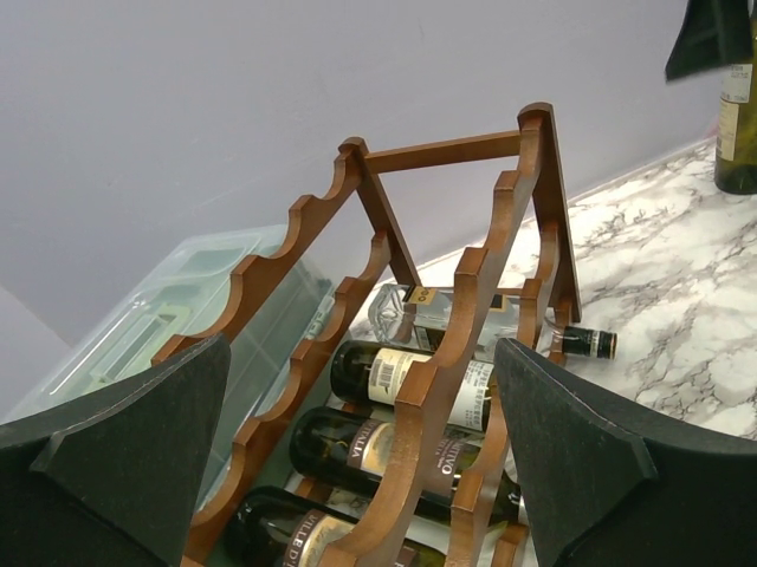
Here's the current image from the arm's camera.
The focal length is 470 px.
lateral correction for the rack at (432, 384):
right
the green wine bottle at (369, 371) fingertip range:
0.359 m
